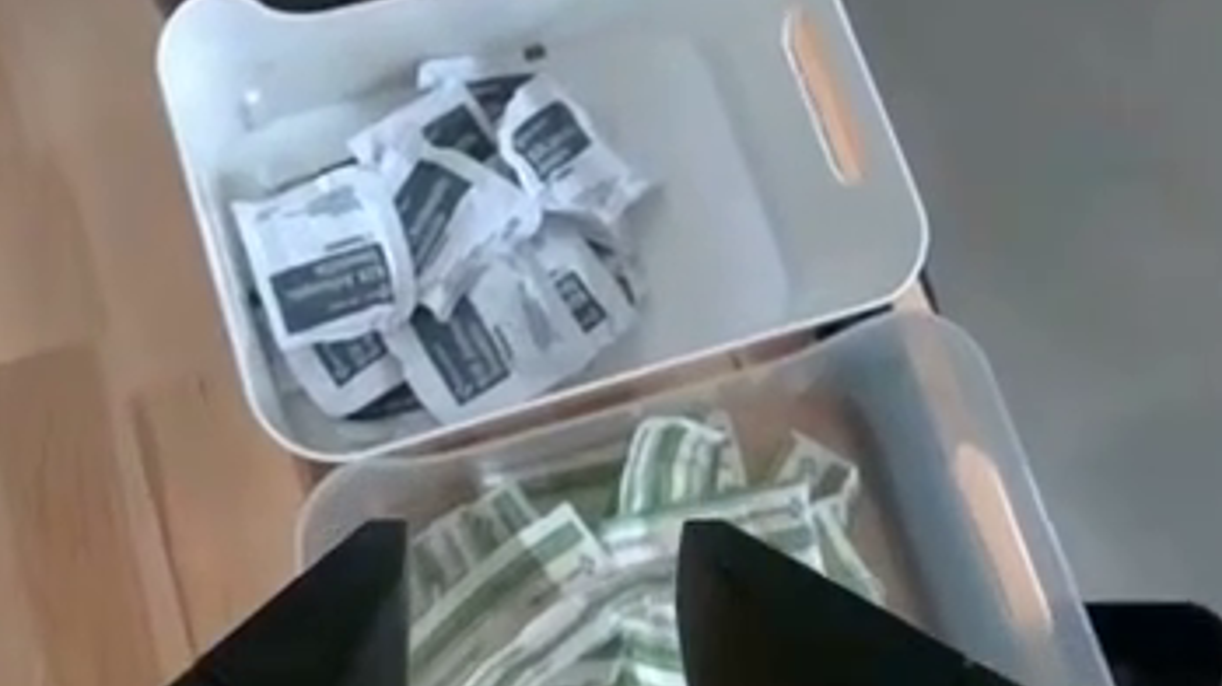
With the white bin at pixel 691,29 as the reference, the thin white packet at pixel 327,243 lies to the left in the picture.
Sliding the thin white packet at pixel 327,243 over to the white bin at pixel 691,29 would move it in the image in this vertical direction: up.
